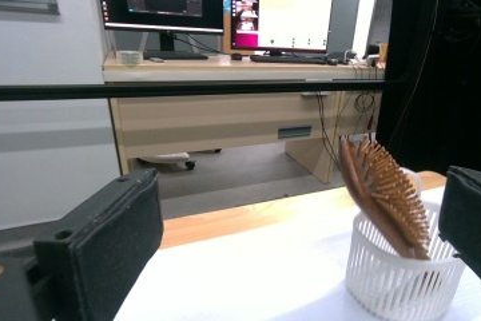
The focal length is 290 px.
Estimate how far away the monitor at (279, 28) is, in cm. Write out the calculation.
Physical size ≈ 59.1 cm
Endpoints: (231, 28), (329, 28)
Size in the image = 329 - 231 = 98 px
Distance = focal length × physical size / size in the image = 290 × 59.1 / 98 = 174.9 cm
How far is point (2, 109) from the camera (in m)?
1.058
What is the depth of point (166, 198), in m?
1.599
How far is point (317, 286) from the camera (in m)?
0.350
